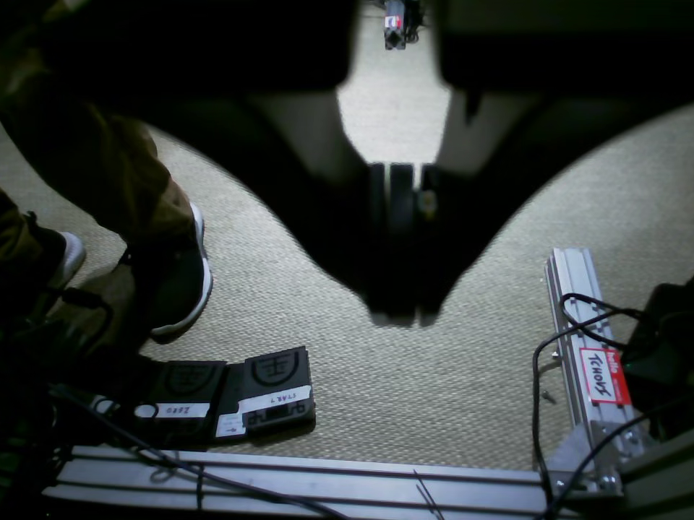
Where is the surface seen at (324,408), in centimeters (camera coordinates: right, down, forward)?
(-3.5, 23.1, 61.0)

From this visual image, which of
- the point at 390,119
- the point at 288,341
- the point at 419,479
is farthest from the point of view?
the point at 390,119

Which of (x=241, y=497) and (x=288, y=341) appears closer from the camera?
(x=241, y=497)

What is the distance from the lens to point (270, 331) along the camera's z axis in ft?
2.30

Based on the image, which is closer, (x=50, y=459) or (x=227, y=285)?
(x=50, y=459)

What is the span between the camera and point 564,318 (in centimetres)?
60.3

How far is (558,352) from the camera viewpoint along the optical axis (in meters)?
0.60

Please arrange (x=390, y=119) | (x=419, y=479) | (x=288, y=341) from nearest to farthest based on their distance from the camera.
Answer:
(x=419, y=479) → (x=288, y=341) → (x=390, y=119)

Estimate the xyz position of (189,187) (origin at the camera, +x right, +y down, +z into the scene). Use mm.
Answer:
(-357, -166, 941)

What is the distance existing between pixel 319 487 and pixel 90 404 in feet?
1.11

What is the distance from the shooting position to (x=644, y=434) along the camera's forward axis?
44.9 cm

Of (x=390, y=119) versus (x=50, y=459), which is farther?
(x=390, y=119)

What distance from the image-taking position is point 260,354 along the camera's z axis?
2.223 ft

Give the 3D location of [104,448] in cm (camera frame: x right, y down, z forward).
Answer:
(-30.5, 24.0, 53.8)

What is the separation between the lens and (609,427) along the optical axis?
1.533 feet

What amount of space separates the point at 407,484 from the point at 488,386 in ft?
0.68

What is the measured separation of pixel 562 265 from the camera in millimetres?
651

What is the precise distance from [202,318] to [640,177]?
0.96m

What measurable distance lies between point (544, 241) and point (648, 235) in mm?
206

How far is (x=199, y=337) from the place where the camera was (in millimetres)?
711

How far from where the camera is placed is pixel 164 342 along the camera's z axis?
2.334 ft

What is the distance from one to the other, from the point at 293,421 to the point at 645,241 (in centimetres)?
73.3

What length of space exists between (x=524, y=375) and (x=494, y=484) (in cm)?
19.5
